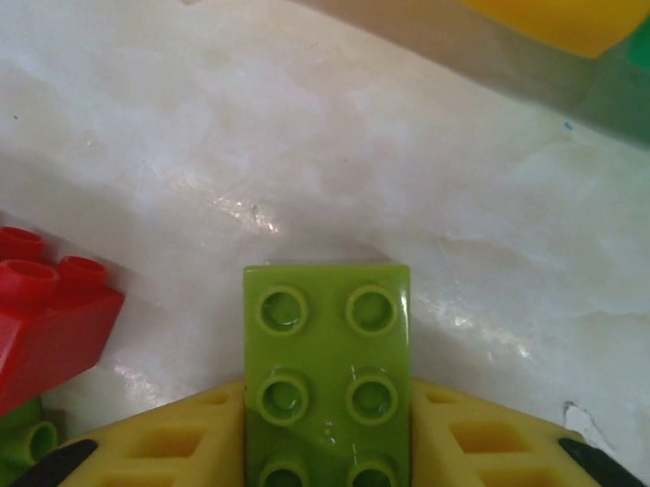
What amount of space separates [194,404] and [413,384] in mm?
45

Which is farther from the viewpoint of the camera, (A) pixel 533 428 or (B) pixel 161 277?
(B) pixel 161 277

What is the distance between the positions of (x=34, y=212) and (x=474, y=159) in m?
0.106

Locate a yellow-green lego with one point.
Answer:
(327, 355)

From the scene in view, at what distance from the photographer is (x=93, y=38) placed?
9.4 cm

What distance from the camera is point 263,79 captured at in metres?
0.093

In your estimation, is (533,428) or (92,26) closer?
(533,428)

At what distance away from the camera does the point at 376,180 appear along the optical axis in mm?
93

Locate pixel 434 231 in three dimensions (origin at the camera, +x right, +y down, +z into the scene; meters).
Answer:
(0.025, -0.004, 0.093)

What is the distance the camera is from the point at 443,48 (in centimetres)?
9.2

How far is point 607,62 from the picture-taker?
3.59 inches

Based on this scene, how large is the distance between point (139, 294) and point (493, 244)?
0.277 ft

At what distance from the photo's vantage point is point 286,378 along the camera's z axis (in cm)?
7.3

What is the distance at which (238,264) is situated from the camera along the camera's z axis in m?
0.094

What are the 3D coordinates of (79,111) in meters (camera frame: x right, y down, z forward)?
(-0.059, -0.033, 0.094)

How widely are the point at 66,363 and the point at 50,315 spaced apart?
17 millimetres

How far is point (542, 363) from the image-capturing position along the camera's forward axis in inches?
3.67
